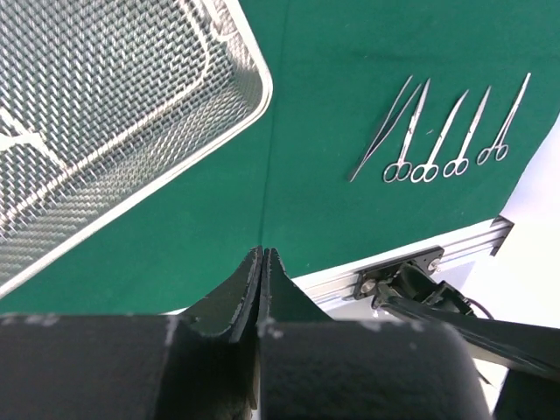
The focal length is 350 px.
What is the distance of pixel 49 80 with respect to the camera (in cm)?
24.4

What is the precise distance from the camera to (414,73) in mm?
390

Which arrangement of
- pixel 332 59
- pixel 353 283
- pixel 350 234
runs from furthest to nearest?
pixel 353 283, pixel 350 234, pixel 332 59

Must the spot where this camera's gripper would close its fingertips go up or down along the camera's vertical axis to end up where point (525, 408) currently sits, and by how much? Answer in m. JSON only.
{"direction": "down", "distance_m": 0.078}

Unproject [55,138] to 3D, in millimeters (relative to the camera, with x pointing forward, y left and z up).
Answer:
(266, 174, 59)

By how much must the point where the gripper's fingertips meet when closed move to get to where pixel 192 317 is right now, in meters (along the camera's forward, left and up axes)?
(-0.075, 0.013, -0.005)

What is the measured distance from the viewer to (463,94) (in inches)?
17.48

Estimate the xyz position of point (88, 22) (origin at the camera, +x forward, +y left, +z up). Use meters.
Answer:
(0.235, 0.131, 0.133)

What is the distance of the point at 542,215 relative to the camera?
677mm

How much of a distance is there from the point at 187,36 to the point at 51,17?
90 millimetres

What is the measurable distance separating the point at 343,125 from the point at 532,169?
1.697ft

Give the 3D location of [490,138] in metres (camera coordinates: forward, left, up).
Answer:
(0.528, -0.329, 0.117)

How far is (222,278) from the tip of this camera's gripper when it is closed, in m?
0.302

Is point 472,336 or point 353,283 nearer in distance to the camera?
point 472,336

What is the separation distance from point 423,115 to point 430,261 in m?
0.319

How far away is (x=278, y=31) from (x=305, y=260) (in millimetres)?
301

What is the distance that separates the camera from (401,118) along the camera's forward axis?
1.378 ft

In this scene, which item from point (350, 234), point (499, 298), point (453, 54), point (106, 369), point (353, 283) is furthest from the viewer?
point (499, 298)

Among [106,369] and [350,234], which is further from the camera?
[350,234]

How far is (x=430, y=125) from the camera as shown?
45.1cm

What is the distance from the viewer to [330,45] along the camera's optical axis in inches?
12.83

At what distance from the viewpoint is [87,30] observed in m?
0.237

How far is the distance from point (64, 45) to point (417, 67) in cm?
34.7

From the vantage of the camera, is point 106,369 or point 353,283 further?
point 353,283

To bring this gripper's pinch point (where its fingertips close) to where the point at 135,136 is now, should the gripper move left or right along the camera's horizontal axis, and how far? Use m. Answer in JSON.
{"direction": "left", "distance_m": 0.117}

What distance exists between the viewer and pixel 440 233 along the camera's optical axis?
62.2 cm

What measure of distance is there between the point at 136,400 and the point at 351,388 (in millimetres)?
18
